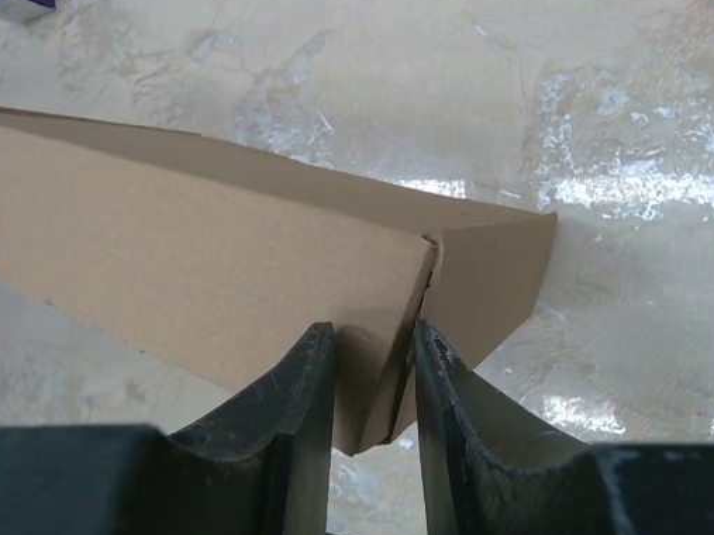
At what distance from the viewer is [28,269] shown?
0.711ft

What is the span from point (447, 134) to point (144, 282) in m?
0.210

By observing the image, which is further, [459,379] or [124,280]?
[124,280]

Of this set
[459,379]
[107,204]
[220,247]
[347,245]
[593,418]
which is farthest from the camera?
[593,418]

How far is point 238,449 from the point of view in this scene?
2.77 inches

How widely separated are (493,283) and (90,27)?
447 millimetres

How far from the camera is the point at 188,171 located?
186mm

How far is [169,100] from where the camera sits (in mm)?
438

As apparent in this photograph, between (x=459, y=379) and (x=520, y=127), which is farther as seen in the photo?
(x=520, y=127)

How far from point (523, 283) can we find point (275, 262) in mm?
139

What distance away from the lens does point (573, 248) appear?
11.76 inches

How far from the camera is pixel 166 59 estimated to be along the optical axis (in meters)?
0.439

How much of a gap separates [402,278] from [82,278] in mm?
125

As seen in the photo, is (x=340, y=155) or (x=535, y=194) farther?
(x=340, y=155)

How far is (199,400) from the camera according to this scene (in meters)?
0.424

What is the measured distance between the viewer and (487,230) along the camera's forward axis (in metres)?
0.179

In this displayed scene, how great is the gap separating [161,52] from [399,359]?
1.282ft

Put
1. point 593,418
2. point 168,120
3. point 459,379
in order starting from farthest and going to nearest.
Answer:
1. point 168,120
2. point 593,418
3. point 459,379

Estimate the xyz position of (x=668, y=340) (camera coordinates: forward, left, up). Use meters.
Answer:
(0.277, -0.161, -0.037)

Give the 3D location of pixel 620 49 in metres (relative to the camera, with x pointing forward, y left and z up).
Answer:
(0.287, -0.140, 0.116)

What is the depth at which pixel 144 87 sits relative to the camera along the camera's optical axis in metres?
0.451

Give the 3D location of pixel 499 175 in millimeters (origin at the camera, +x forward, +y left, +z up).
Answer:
(318, -82, 53)

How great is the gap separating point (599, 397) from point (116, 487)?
302mm
